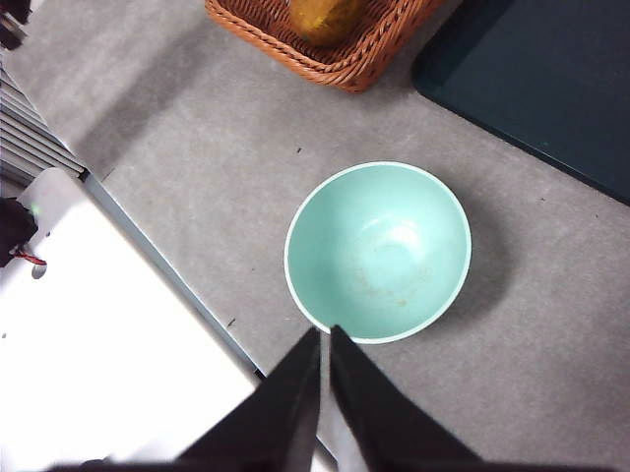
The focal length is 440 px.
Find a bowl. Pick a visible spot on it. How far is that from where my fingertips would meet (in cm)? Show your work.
Where the fingertips would meet: at (326, 341), depth ≈ 12.3 cm
Bowl: at (379, 252), depth ≈ 33.4 cm
Forward = object depth − fingertip depth = 33.4 − 12.3 = 21.1 cm
Right of the fingertips ≈ 4.2 cm
Down from the fingertips ≈ -1.6 cm
Distance = √(forward² + right² + down²) = √(21.1² + 4.2² + (-1.6)²) = 21.6 cm
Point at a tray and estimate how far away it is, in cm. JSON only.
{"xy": [540, 79], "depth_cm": 33.4}
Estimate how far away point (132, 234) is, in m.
0.427
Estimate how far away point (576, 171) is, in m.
0.302
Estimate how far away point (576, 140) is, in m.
0.311
